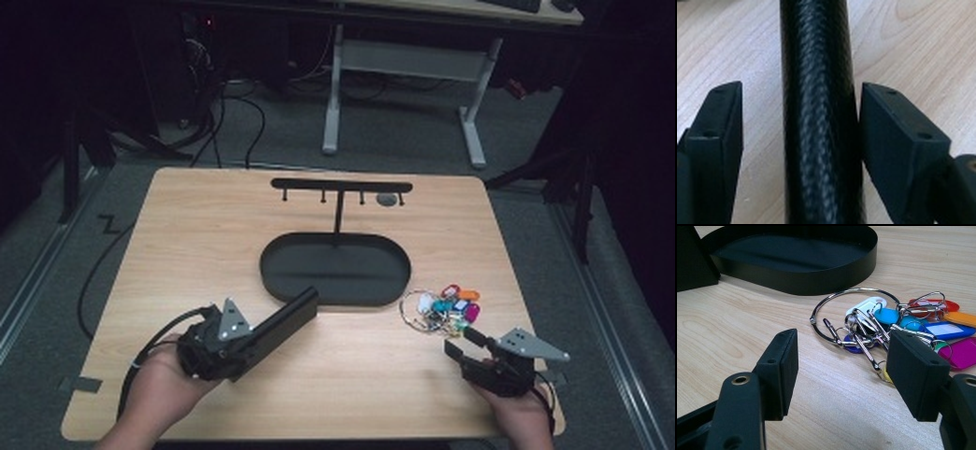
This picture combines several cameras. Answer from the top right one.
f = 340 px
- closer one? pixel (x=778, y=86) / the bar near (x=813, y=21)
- The bar near (x=813, y=21)
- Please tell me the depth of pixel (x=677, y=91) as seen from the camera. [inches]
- Roughly 7.4 in
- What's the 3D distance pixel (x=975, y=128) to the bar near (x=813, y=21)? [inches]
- Roughly 4.4 in
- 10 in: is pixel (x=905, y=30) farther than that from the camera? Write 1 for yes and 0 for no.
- 0
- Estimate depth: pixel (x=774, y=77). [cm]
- Roughly 18.9 cm
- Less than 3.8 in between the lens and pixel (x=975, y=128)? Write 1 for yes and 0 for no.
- 0
